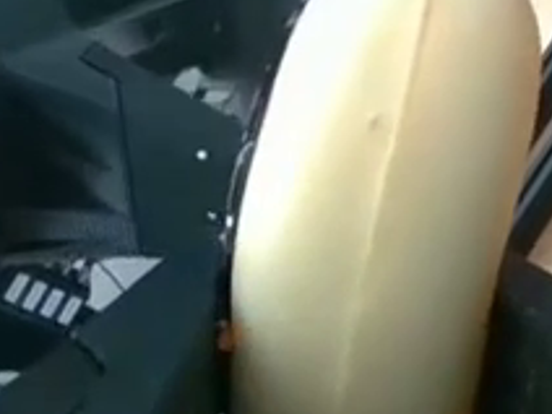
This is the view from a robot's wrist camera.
Input: Estimate how far from the lens the spot at pixel (x=386, y=42) is. Reply in plain English.
Output: The camera is 8.4 cm from the spot at pixel (x=386, y=42).
Input: What is the depth value of the spot at pixel (x=352, y=19)? Reply in plain English.
Output: Approximately 8.6 cm.
Input: How far is the spot at pixel (x=207, y=292) from me, looking through this camera? Reply in plain English.
Output: Depth: 8.5 cm.
Input: Say the depth of the spot at pixel (x=363, y=69). Reply in plain English.
Output: That's 8.3 cm.
Input: the depth at the spot at pixel (x=298, y=144)? Reply in plain English.
Output: Close to 8.4 cm.
Input: Estimate how far from the lens the spot at pixel (x=217, y=264) is. Reply in plain English.
Output: Close to 9.4 cm.
Input: If I'm looking through this camera, how far away is the spot at pixel (x=509, y=342)? Reply in plain English.
Output: The spot at pixel (x=509, y=342) sits about 8.8 cm away.
